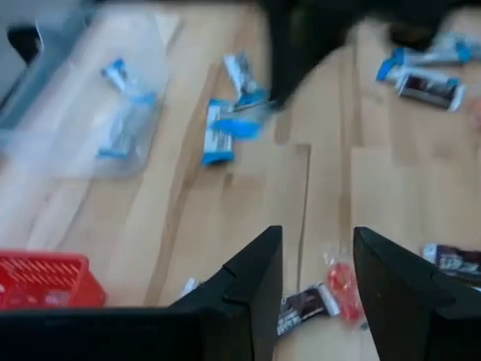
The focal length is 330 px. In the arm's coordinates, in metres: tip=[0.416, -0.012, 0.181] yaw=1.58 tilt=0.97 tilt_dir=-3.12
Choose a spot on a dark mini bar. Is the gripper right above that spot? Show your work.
Dark mini bar: pixel (305, 300)
Going straight down, the gripper lands at: (309, 339)
Offset right in the image ≈ -0.003 m
Offset up in the image ≈ 0.027 m
Image right, in the arm's axes = (cos(yaw), sin(yaw)) = (cos(1.58), sin(1.58)) = (-0.009, 1.000)
Image up, in the arm's axes = (-sin(yaw), cos(yaw)) = (-1.000, -0.009)
Move = offset right * image right + offset up * image up = -0.003 * (-0.009, 1.000) + 0.027 * (-1.000, -0.009) = (-0.027, -0.003) m
Target = tip + move = (0.416, -0.012) + (-0.027, -0.003) = (0.389, -0.015) m
Length of the move = sqrt((-0.027)^2 + (-0.003)^2) = 0.027 m
Lined up (within 0.02 m)? 0.027 >= 0.02, so no
